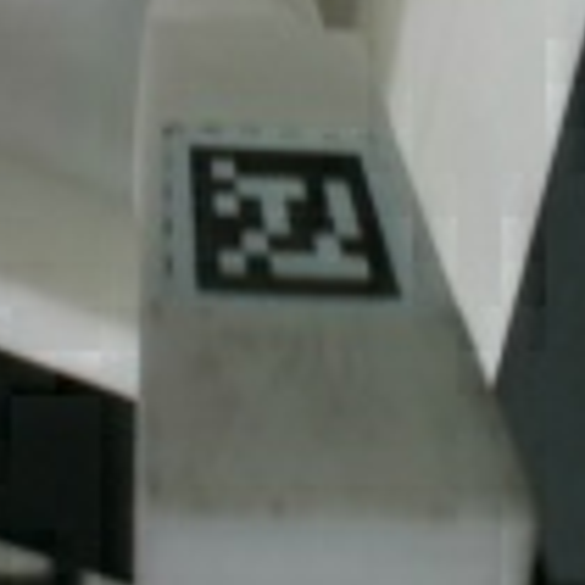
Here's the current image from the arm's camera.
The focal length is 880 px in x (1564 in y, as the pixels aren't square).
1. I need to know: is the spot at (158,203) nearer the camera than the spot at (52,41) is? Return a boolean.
True
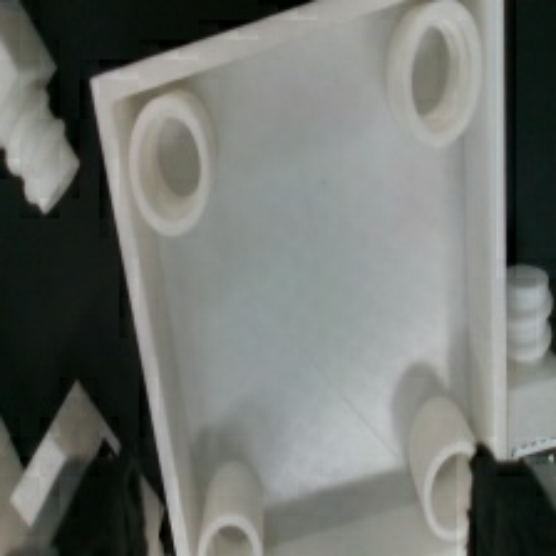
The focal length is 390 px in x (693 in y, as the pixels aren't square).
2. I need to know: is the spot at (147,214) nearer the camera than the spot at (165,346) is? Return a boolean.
True
